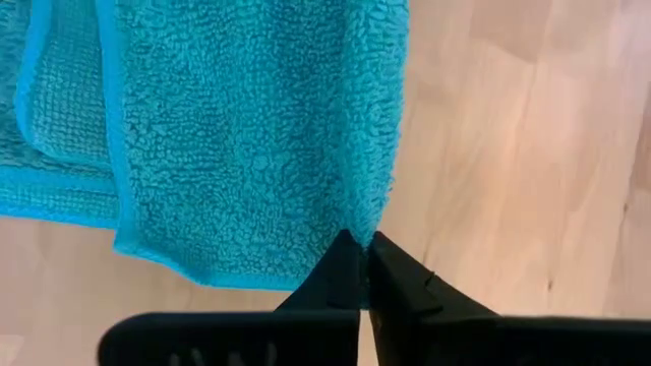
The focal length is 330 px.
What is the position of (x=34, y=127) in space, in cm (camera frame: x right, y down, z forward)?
(-9.0, -1.8, 10.0)

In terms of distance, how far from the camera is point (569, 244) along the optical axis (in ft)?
0.615

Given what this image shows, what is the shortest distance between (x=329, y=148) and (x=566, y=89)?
0.150m

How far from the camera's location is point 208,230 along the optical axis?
0.376 feet

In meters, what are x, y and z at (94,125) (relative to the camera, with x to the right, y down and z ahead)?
(-0.076, -0.020, 0.105)

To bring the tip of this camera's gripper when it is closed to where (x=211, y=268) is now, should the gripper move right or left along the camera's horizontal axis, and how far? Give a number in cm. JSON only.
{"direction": "left", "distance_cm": 5.1}

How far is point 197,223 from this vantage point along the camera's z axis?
0.114 m

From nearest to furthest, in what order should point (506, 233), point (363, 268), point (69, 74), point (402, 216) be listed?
point (363, 268), point (69, 74), point (402, 216), point (506, 233)

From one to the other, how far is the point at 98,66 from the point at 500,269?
19.5 cm

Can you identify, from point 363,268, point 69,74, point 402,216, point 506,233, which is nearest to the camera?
point 363,268

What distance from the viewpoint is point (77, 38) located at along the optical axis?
0.102 metres

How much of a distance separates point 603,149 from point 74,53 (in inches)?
10.14

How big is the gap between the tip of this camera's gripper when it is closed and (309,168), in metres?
0.031

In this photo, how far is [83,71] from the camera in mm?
103

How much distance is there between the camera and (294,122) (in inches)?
4.45

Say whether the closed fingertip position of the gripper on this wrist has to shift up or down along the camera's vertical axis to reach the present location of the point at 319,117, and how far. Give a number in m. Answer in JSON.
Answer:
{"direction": "up", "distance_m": 0.042}

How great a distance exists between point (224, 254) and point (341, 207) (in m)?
0.045

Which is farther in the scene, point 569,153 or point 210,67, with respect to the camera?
point 569,153

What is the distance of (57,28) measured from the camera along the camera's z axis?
10.1 cm

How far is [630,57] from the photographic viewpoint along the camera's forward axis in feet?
0.630

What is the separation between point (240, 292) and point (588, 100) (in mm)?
209

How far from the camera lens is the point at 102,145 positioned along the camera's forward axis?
10.6cm

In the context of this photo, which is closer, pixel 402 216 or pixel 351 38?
pixel 351 38

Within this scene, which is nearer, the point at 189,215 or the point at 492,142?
the point at 189,215

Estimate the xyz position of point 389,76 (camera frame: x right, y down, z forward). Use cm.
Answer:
(1.8, -3.3, 9.9)

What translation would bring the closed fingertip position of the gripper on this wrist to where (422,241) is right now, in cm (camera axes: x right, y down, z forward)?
(3.4, 0.6, 4.4)
